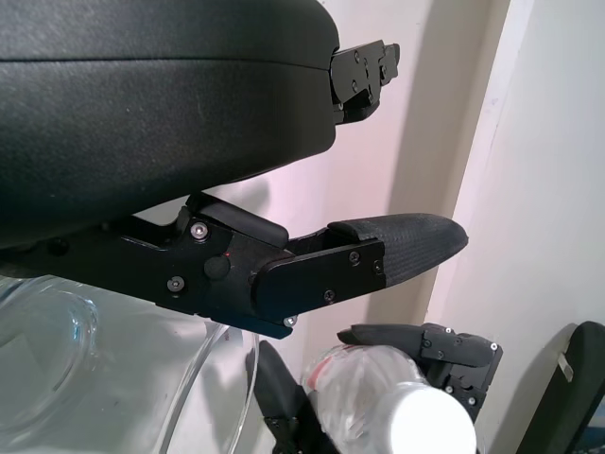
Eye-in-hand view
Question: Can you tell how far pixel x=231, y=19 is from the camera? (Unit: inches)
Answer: 2.6 in

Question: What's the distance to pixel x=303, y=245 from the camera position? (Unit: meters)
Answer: 0.105 m

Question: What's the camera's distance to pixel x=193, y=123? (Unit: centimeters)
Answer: 6.5 cm

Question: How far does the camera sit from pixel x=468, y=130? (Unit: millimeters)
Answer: 504 mm

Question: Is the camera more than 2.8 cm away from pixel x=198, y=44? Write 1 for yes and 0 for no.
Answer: 1

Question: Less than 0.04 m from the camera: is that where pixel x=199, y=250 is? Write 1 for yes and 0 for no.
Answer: 0

